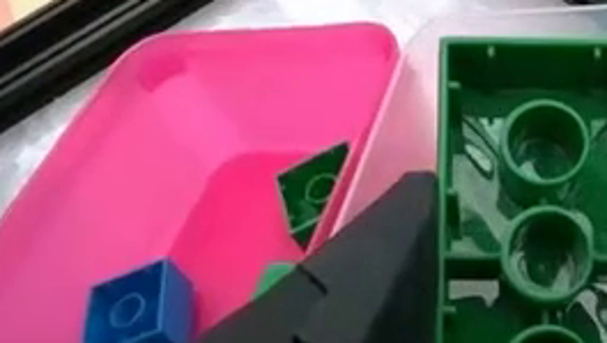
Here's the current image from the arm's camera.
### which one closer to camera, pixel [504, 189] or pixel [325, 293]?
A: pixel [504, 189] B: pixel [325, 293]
B

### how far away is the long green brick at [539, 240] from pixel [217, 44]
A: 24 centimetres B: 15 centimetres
A

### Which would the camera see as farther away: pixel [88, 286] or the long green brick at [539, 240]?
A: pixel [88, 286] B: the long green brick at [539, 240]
A

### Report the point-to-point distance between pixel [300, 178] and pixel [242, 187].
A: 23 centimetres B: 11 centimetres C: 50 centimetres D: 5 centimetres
D

